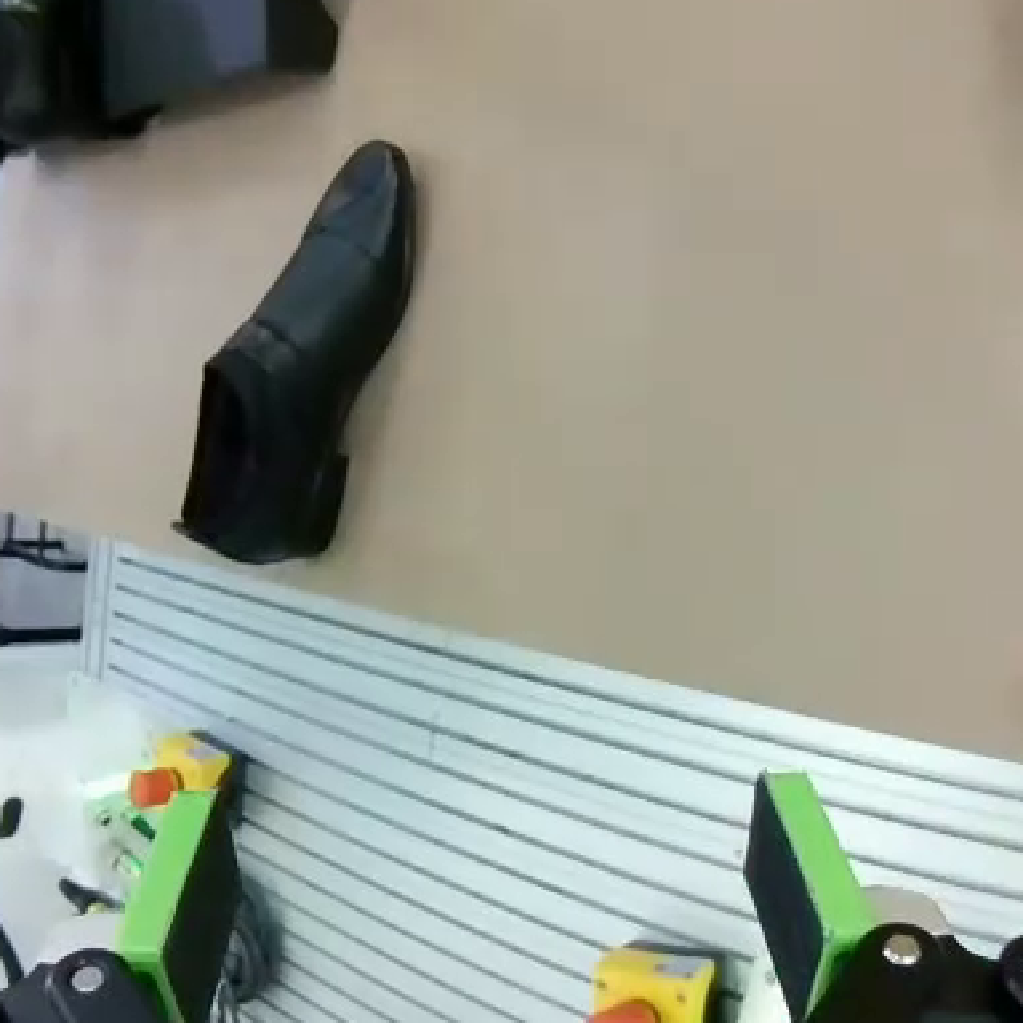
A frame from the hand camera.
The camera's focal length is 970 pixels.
The shoe at (x=267, y=483) is at a depth of 55.2 cm.
Side to side, the width of the shoe at (x=267, y=483) is about 8.3 cm.
